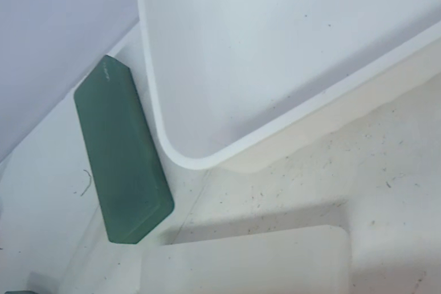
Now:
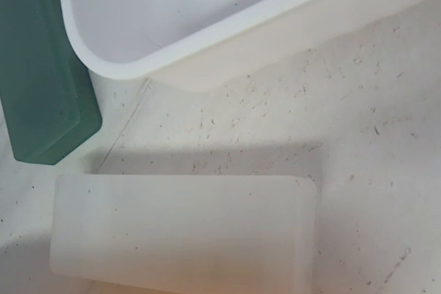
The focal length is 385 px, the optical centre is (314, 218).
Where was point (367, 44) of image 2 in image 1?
[374, 124]
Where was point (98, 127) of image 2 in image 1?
[171, 210]
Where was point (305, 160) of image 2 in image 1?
[336, 214]
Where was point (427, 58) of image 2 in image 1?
[419, 128]
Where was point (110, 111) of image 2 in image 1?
[181, 196]
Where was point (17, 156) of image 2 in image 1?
[111, 239]
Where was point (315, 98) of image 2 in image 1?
[339, 167]
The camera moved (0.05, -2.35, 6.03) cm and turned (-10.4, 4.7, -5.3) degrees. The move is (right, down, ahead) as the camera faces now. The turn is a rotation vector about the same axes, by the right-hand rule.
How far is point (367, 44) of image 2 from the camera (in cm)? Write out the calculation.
Match in image 1: (374, 124)
Lens distortion: small, but non-square pixels can throw off triangulation
Depth by eye ≈ 21.7 cm
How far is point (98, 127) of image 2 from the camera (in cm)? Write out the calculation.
Match in image 1: (171, 210)
Lens distortion: small, but non-square pixels can throw off triangulation
Depth by eye ≈ 29.5 cm
